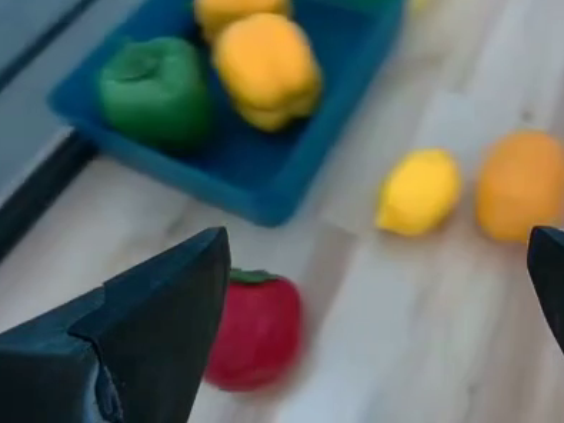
<question>Sweeping a ruler's edge top-to-bottom across the picture, which object does it meet first, the red toy located at (x=252, y=327) or the orange fruit located at (x=523, y=183)? Format: JSON</question>
<answer>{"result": "the orange fruit"}</answer>
<question>If this photo were flipped left to right, which half would the orange fruit located at (x=523, y=183) appear in, right or left? Format: JSON</question>
<answer>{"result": "left"}</answer>
<question>Would it be a mistake to describe the yellow lemon located at (x=420, y=190) as being to the left of the red toy located at (x=252, y=327) in this photo? Format: JSON</question>
<answer>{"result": "yes"}</answer>
<question>Does the left side of the frame lie nearer to the yellow lemon located at (x=420, y=190) than the right side does? Format: JSON</question>
<answer>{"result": "no"}</answer>
<question>A box must be placed so both the orange fruit located at (x=523, y=183) and the red toy located at (x=252, y=327) are to its left in the image. Which one should it sit just beside, the red toy located at (x=252, y=327) or the orange fruit located at (x=523, y=183)? Format: JSON</question>
<answer>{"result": "the orange fruit"}</answer>
